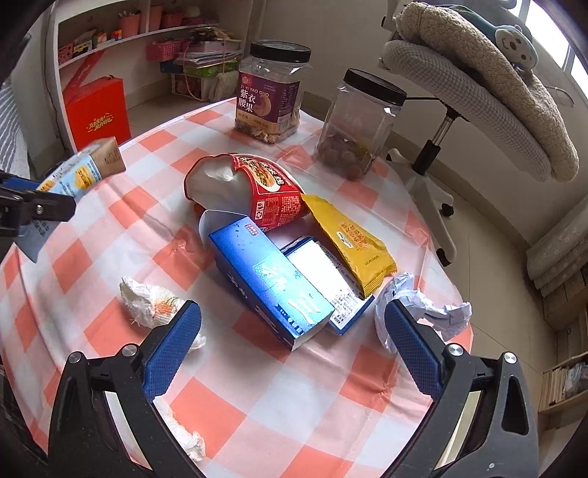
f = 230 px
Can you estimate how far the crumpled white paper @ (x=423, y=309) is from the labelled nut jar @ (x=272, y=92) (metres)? 0.325 metres.
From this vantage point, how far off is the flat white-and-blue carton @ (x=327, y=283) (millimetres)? 210 millimetres.
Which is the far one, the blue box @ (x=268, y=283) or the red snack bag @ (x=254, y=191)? The red snack bag.
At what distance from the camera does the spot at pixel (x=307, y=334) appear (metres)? 0.151 metres.
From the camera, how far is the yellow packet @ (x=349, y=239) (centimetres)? 25.0 centimetres.
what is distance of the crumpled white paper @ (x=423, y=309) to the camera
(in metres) 0.153 metres.
